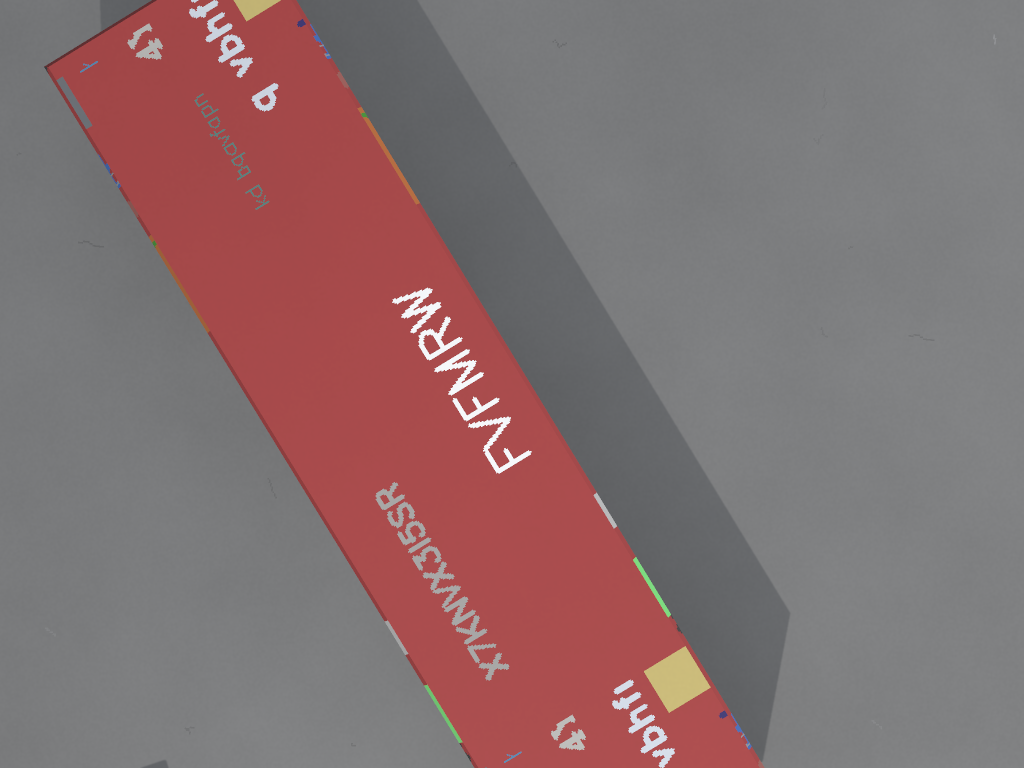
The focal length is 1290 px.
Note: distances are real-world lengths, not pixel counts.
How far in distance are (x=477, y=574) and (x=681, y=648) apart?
0.04m

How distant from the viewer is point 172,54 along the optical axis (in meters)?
0.24

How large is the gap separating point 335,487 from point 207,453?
0.05m

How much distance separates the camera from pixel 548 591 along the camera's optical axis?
0.797 ft

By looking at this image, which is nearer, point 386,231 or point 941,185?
point 386,231

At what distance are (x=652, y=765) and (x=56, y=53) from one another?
19.2cm

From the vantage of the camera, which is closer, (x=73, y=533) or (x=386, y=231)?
(x=386, y=231)

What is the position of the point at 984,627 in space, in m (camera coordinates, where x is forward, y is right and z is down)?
(0.279, 0.102, 0.053)

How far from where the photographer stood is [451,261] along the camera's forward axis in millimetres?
242

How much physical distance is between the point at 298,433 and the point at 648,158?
0.10 meters

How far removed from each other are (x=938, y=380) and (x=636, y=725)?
10.1 cm

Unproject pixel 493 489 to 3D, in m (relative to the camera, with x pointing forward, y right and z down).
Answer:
(0.243, -0.003, 0.020)

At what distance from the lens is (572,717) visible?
0.798ft

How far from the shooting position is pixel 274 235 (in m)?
0.24

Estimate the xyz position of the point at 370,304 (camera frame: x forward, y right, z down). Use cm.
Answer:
(24.2, -2.6, -1.5)

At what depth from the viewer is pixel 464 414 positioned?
0.24 meters

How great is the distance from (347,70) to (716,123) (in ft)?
0.26

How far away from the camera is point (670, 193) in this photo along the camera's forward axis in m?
0.28

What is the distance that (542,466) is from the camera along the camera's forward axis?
0.24 metres

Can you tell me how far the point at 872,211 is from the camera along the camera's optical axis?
278 millimetres
